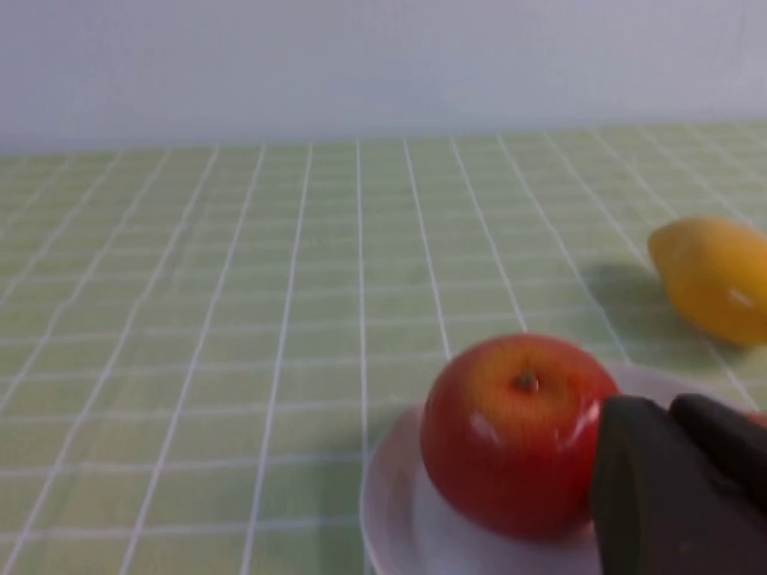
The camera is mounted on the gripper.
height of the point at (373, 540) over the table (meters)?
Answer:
It's 0.02 meters up.
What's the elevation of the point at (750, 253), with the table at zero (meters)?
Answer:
It's 0.05 meters up.
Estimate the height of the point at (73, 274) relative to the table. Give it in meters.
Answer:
It's 0.00 meters up.
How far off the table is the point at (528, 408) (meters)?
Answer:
Its height is 0.07 meters.
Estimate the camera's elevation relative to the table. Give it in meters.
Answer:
The camera is at 0.24 meters.
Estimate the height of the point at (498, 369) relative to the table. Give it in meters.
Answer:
It's 0.08 meters up.
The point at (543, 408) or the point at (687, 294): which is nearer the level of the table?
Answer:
The point at (687, 294) is lower.
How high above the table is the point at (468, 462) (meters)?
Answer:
Its height is 0.05 meters.
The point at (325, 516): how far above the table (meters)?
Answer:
Its height is 0.00 meters.
